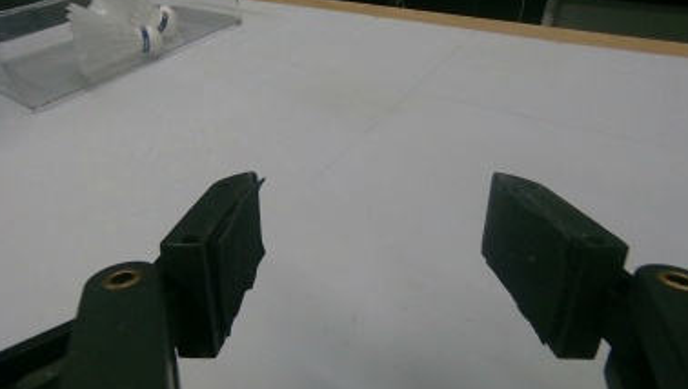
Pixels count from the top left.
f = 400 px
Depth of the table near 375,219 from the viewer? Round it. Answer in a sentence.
The table near 375,219 lies at roughly 21 centimeters from the camera.
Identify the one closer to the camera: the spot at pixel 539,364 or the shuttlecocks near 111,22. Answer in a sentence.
Of the spot at pixel 539,364 and the shuttlecocks near 111,22, the shallower in depth is the spot at pixel 539,364.
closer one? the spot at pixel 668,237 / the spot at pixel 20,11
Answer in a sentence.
Of the spot at pixel 668,237 and the spot at pixel 20,11, nearest the camera position is the spot at pixel 668,237.
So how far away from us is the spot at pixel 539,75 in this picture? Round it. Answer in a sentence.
The depth at the spot at pixel 539,75 is 32 centimeters.
